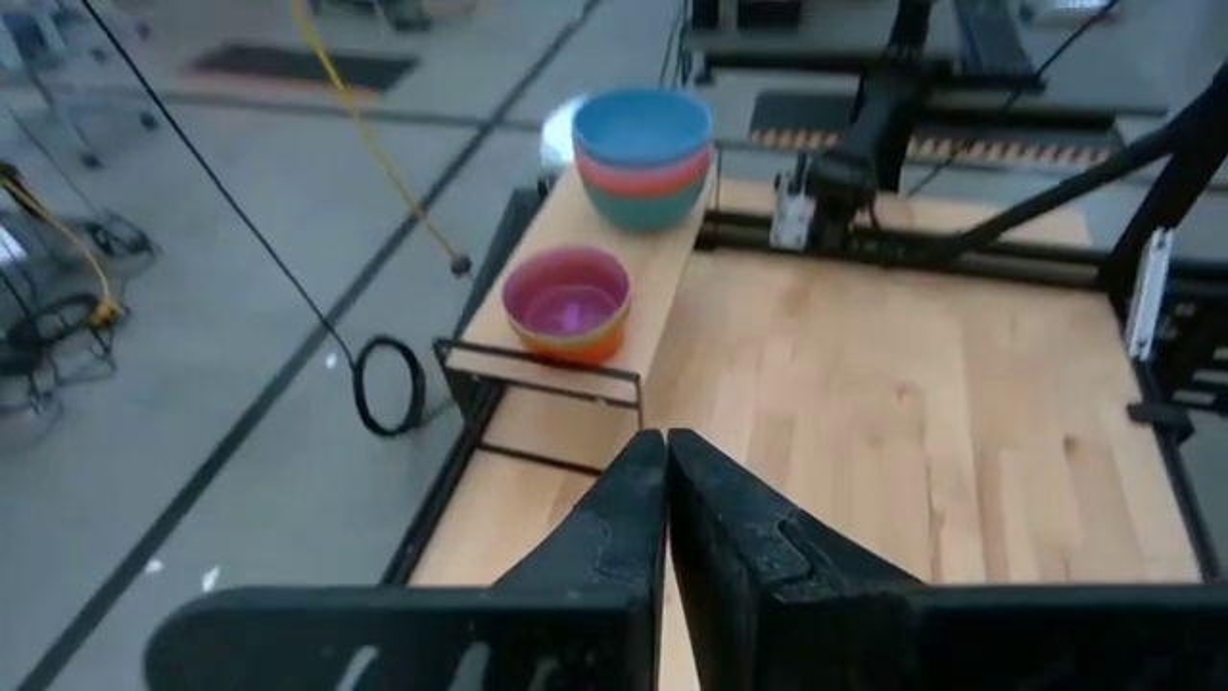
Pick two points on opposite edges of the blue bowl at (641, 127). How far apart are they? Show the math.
Real span ≈ 15.1 cm
Endpoints: (574, 127), (710, 127)
Span in the image = 710 - 574 = 136 px
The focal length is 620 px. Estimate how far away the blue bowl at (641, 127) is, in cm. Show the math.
Distance = focal length * real span / span in the image = 620 * 15.1 / 136 = 68.8 cm
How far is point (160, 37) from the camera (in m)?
3.775
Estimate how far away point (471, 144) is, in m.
2.763
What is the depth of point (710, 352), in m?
0.803
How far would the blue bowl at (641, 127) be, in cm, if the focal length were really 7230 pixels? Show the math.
Distance = focal length * real span / span in the image = 7230 * 15.1 / 136 = 802.7 cm
